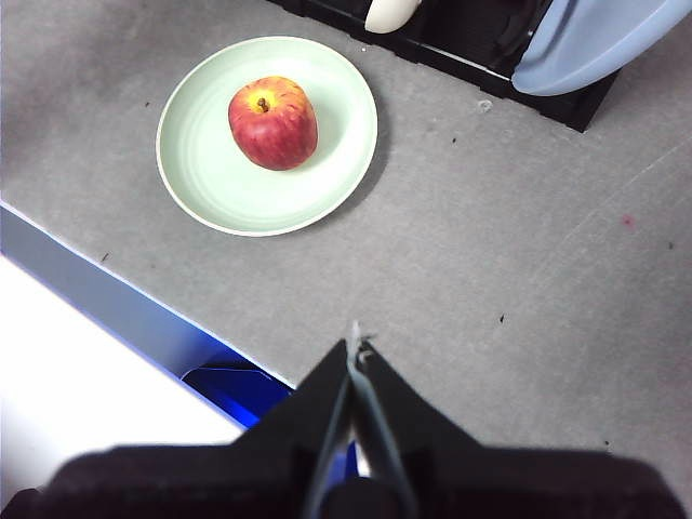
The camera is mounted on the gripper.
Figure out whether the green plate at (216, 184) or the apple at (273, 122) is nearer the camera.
the apple

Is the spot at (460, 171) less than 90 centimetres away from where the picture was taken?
yep

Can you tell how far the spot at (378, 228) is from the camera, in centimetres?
roughly 42.2 centimetres

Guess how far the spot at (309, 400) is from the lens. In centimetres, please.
roughly 9.4 centimetres

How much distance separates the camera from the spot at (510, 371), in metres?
roughly 0.378 metres

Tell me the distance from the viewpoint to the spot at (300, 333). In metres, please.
roughly 0.402 metres

